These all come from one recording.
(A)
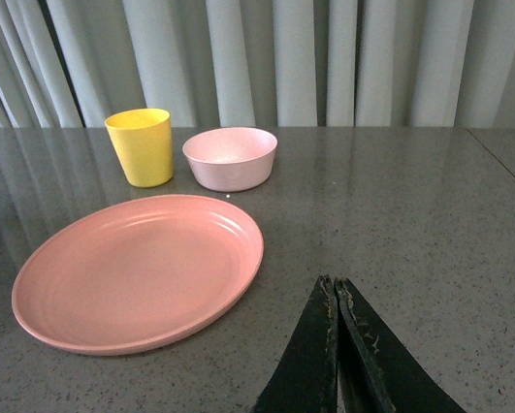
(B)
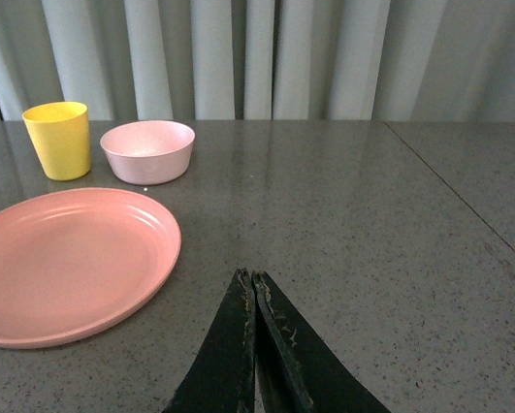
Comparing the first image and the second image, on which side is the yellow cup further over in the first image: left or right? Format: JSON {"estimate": "right"}
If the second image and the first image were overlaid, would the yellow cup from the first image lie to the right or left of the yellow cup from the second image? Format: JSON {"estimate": "right"}
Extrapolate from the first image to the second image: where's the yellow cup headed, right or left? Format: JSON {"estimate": "left"}
